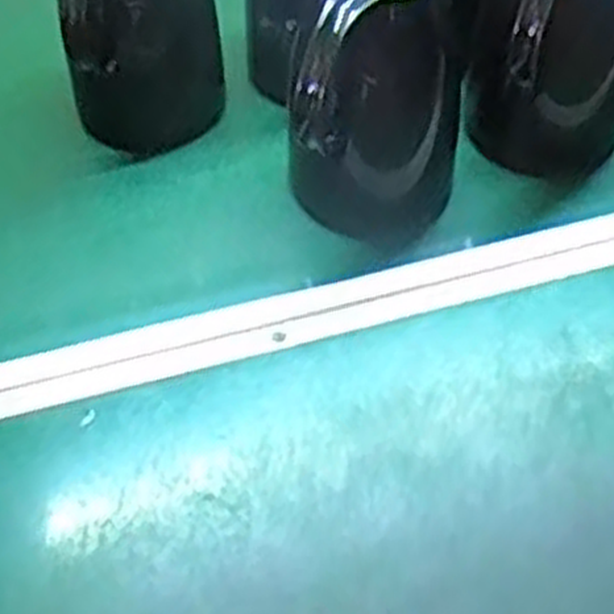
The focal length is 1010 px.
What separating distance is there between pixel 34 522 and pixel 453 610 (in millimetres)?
251

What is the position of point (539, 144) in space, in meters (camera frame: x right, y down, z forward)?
(0.181, -0.127, 0.787)

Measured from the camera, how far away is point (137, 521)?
24.54 inches

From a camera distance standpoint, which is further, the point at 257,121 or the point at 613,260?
the point at 257,121

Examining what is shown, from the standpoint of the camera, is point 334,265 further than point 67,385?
Yes

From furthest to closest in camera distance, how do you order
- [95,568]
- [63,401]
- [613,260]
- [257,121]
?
1. [257,121]
2. [613,260]
3. [63,401]
4. [95,568]

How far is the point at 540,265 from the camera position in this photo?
29.41 inches

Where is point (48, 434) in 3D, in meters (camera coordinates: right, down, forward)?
(-0.167, 0.081, 0.657)

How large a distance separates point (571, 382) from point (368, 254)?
0.177 metres

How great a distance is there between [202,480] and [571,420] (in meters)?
0.241

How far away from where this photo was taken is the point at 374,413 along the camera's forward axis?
2.180 ft

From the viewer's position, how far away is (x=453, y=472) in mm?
642

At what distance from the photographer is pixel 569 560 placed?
61.3cm

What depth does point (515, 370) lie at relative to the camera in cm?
68.9

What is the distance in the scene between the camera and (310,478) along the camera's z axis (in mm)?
637

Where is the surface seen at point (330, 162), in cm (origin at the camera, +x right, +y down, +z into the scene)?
(1.7, -10.6, 73.5)

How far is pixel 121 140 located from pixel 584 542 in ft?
1.572

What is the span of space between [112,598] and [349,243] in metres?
0.309

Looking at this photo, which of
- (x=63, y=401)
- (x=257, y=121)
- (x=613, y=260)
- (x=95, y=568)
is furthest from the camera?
(x=257, y=121)

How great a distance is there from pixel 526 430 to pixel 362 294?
14.6 cm

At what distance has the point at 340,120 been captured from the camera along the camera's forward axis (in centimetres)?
71.8

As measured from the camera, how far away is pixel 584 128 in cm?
79.5
